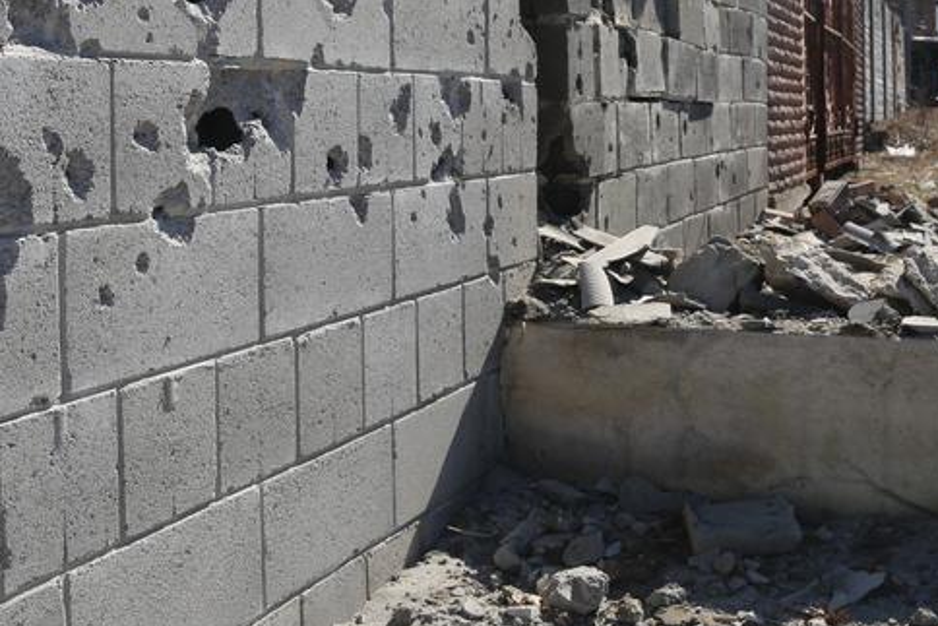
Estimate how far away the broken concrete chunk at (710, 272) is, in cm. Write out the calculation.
Edges: (683, 258), (751, 294)
Actual size ≈ 29.6 cm
Size in the image = sqrt((751 - 683)^2 + (294 - 258)^2) = 77 px
Focal length ≈ 1440 px
Distance = focal length * actual size / size in the image = 1440 * 29.6 / 77 = 553.6 cm
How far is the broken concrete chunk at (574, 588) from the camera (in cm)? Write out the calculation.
Edges: (539, 592), (608, 592)
Actual size ≈ 19.7 cm
Size in the image = 608 - 539 = 69 px
Distance = focal length * actual size / size in the image = 1440 * 19.7 / 69 = 411.1 cm
